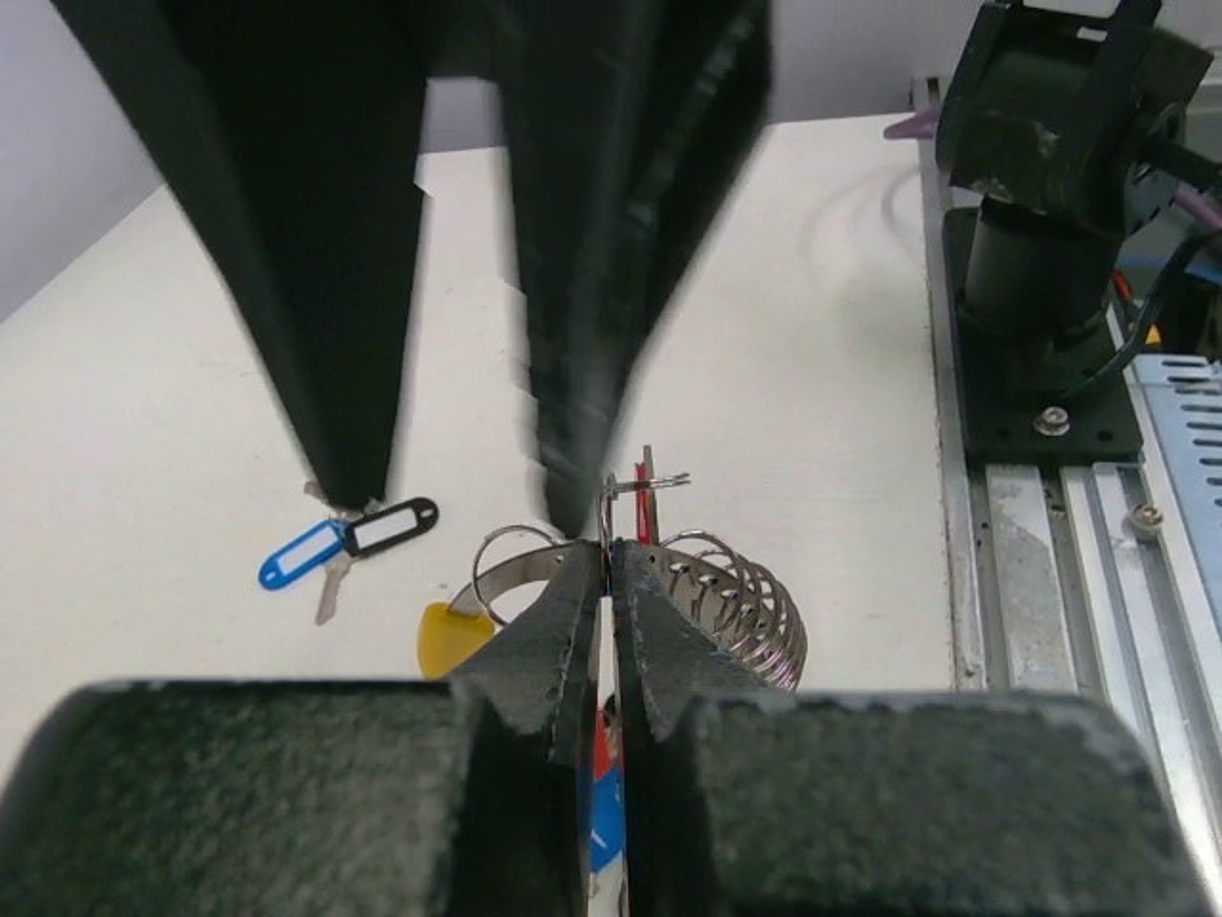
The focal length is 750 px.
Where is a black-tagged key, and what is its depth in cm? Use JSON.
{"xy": [384, 530], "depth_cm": 36.6}
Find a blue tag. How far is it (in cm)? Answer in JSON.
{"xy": [308, 553], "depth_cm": 36.7}
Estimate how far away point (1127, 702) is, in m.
0.256
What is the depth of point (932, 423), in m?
0.352
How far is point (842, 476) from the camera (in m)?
0.342
